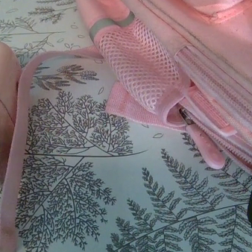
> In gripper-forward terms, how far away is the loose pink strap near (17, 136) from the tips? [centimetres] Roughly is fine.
7
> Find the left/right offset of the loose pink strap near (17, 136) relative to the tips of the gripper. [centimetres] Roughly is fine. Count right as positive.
-5
